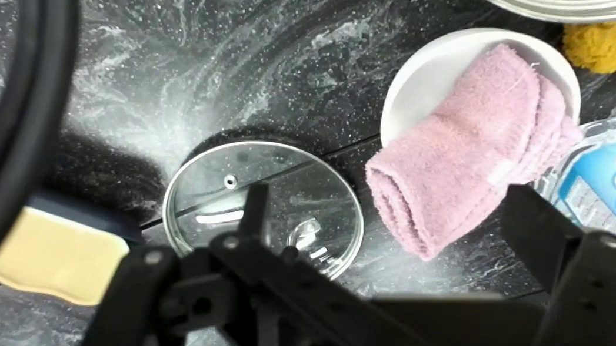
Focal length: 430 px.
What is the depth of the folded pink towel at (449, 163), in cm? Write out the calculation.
Actual size ≈ 13.3 cm
Opposite edges: (381, 217), (552, 82)
Size in pixels = √((552 − 381)² + (217 − 82)²) = 218 px
Depth = focal length × actual size / size in pixels = 430 × 13.3 / 218 = 26.2 cm
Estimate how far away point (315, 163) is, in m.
0.344
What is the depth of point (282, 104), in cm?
32.0
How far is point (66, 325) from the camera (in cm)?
46.5
